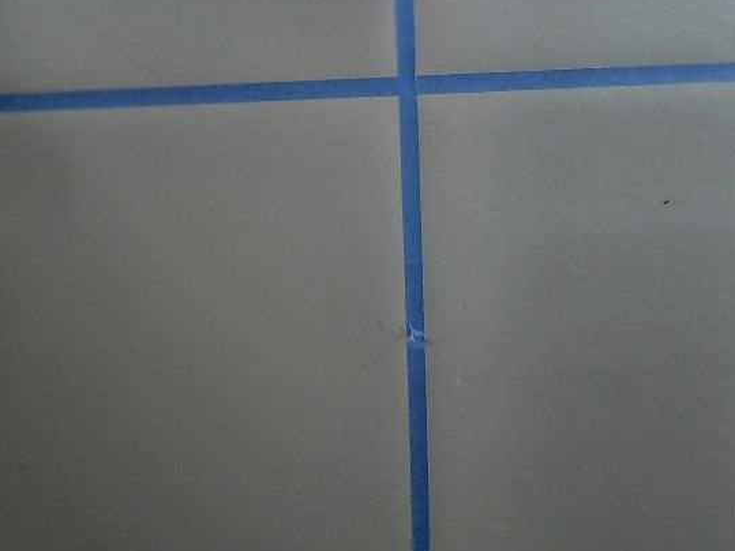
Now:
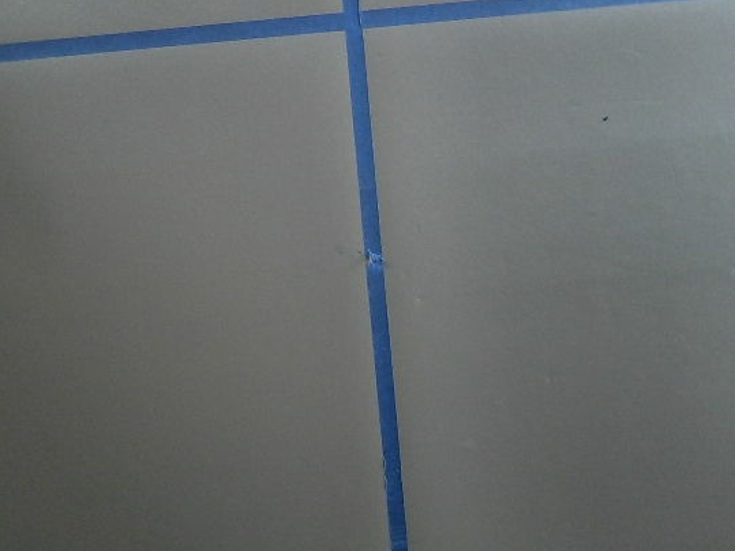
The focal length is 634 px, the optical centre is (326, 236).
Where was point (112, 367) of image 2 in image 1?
[138, 435]
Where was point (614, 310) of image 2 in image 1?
[659, 398]
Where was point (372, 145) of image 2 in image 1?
[421, 218]
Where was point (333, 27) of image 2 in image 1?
[386, 92]
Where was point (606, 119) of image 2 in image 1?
[667, 202]
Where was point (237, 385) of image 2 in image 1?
[267, 459]
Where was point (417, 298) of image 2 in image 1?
[458, 377]
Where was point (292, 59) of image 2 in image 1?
[341, 124]
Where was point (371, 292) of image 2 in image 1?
[411, 370]
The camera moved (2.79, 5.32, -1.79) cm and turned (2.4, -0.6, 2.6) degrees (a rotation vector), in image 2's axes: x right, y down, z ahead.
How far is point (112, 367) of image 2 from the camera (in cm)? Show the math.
Same point in image 1: (138, 435)
Lens distortion: small
Without the rotation = (138, 435) rotated by (-2.4, 0.6, -2.6) degrees = (152, 472)
Parallax in y = 472 − 367 = 105 px
Pixels from centre = 472 − 236 = 236 px
Depth = (focal length × move down − pixels from centre × move ahead) ÷ parallax = (634 × 5.32 − 236 × (-1.79)) ÷ 105 = (3372.88 − (-422.44)) ÷ 105 = 3795.32 ÷ 105 = 36.1 cm
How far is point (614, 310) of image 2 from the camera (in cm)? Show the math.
Same point in image 1: (659, 398)
Lens distortion: small
Without the rotation = (659, 398) rotated by (-2.4, 0.6, -2.6) degrees = (679, 412)
Parallax in y = 412 − 310 = 102 px
Pixels from centre = 412 − 236 = 176 px
Depth = (focal length × move down − pixels from centre × move ahead) ÷ parallax = (634 × 5.32 − 176 × (-1.79)) ÷ 102 = (3372.88 − (-315.04)) ÷ 102 = 3687.92 ÷ 102 = 36.2 cm
